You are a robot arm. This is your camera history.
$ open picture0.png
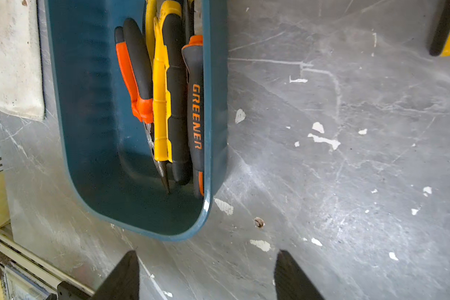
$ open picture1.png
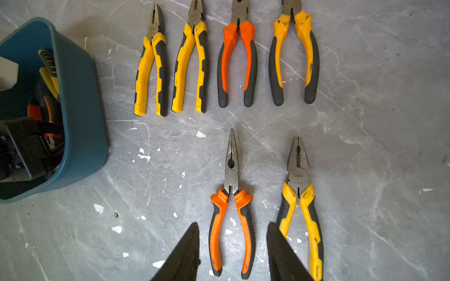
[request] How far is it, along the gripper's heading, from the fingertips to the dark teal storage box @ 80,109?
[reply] Approx. 15.7 cm
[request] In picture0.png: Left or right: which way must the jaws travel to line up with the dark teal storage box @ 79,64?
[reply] Left
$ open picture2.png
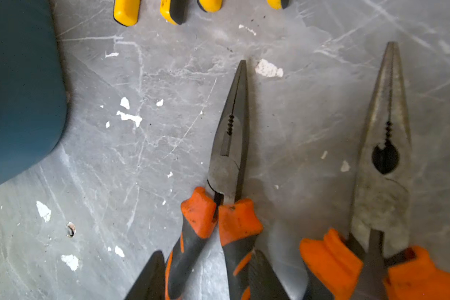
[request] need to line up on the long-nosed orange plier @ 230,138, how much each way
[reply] Right: 1.4 cm, up: 2.5 cm
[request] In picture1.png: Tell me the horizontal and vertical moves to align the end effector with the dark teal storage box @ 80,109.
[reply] Left: 21.6 cm, up: 2.5 cm
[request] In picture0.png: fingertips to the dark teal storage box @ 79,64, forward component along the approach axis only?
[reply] Approx. 18.4 cm
